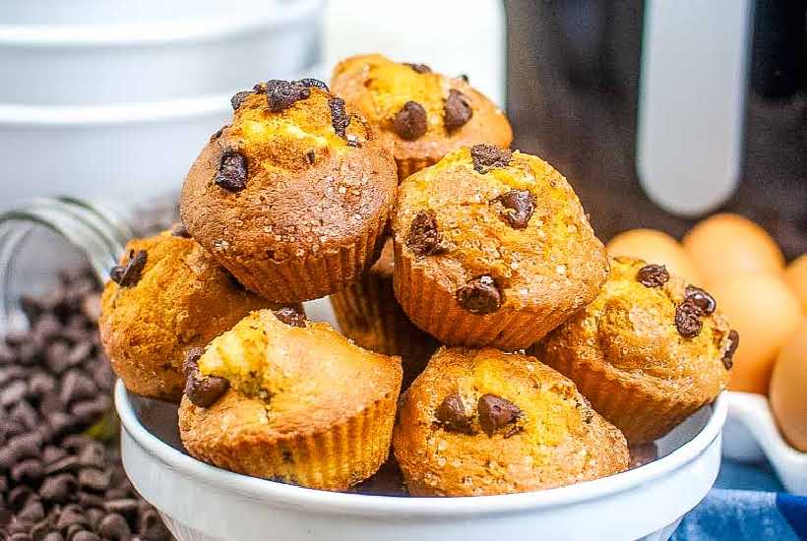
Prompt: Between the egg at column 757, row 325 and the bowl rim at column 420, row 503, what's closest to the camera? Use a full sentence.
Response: Looking at the egg at column 757, row 325 and the bowl rim at column 420, row 503, the camera sits closer to the bowl rim.

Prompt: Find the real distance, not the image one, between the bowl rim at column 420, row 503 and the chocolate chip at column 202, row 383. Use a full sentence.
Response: The distance from the bowl rim at column 420, row 503 to the chocolate chip at column 202, row 383 is 2.7 inches.

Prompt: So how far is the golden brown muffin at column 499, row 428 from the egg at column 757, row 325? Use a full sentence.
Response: The segment joining the golden brown muffin at column 499, row 428 and the egg at column 757, row 325 has a length of 8.8 inches.

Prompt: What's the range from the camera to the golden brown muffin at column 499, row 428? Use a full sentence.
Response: Relative to the camera, the golden brown muffin at column 499, row 428 sits at a depth of 16.0 inches.

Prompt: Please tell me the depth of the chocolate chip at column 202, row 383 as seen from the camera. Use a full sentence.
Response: The chocolate chip at column 202, row 383 is at a depth of 15.7 inches.

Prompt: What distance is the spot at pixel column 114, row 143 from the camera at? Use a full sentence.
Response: In this image, the depth of the spot at pixel column 114, row 143 is roughly 30.2 inches.

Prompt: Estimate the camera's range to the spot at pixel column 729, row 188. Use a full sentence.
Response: Along the camera's viewing axis, the spot at pixel column 729, row 188 is 30.9 inches out.

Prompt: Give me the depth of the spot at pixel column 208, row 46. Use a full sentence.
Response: The estimated depth of the spot at pixel column 208, row 46 from the camera is 30.2 inches.

